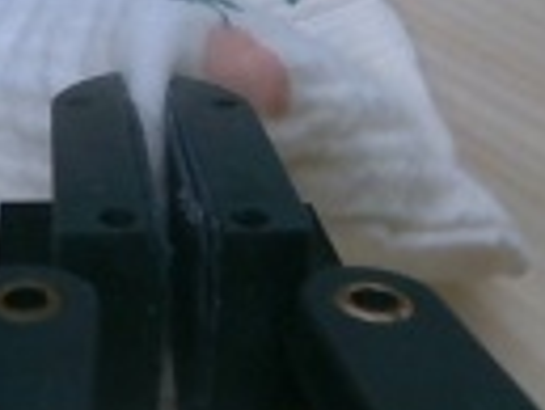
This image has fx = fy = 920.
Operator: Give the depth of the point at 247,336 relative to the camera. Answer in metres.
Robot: about 0.081 metres
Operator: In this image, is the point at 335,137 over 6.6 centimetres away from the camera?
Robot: yes
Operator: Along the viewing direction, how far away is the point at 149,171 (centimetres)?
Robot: about 8.7 centimetres
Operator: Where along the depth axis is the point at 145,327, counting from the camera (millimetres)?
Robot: about 80 millimetres
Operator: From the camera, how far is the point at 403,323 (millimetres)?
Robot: about 72 millimetres
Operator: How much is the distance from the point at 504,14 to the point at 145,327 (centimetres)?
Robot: about 18.6 centimetres
